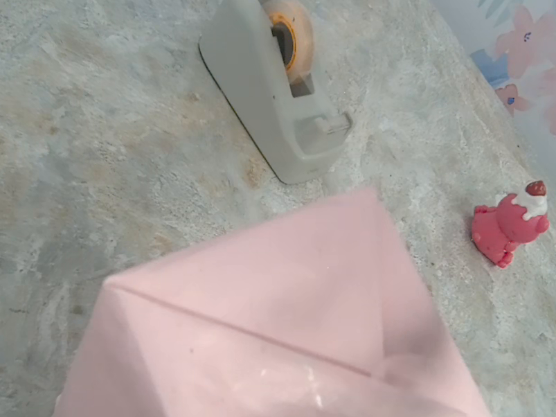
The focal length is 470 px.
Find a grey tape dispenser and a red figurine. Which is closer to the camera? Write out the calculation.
Grey tape dispenser: pixel (276, 82), depth: about 28.8 cm
Red figurine: pixel (509, 228), depth: about 36.0 cm
Comparison: 28.8 < 36.0
Closer: grey tape dispenser
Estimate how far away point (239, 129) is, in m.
0.308
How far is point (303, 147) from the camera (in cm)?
29.3
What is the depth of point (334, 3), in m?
0.439
